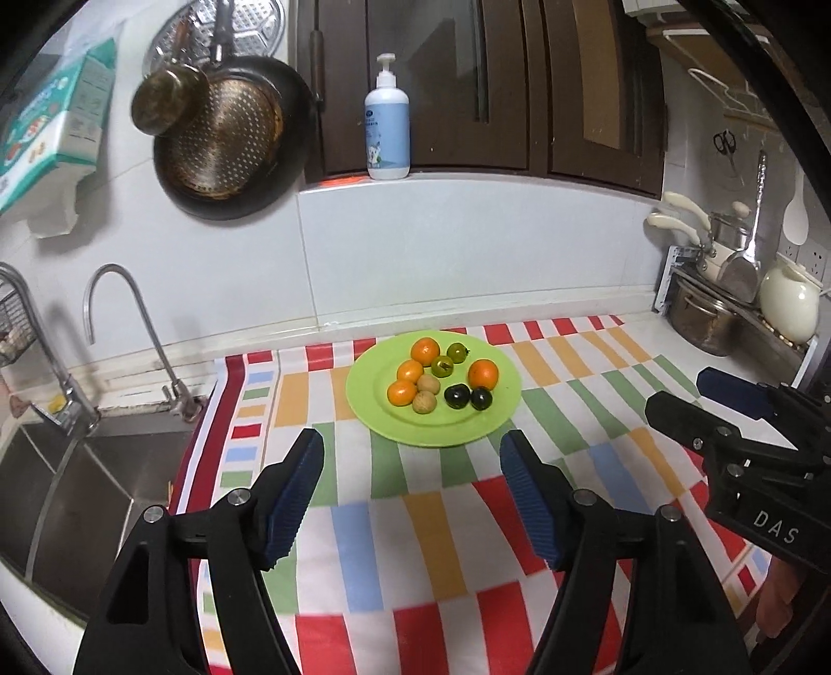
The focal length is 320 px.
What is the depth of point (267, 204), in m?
0.347
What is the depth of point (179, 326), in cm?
41.3
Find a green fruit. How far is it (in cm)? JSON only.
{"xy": [442, 366], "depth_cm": 41.2}
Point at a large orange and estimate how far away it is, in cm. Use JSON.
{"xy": [483, 373], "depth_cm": 37.8}
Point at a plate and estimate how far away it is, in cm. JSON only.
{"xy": [445, 427], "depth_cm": 34.3}
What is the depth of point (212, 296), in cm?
40.3
